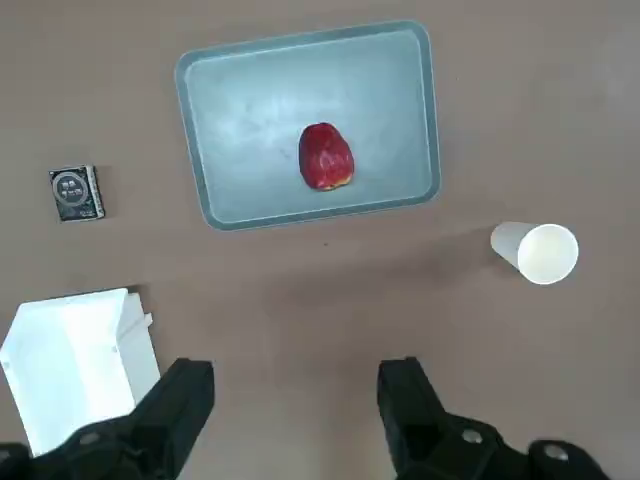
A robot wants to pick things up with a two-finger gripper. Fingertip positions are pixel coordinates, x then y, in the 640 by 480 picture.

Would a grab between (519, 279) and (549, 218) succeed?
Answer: Yes

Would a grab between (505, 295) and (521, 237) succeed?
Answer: No

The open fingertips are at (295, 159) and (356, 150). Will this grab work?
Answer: Yes

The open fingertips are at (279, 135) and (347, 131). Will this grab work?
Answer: No

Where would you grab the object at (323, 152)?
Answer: [[292, 158], [359, 151]]

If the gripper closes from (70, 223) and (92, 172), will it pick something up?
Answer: No

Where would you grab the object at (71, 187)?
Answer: [[50, 190], [109, 188]]

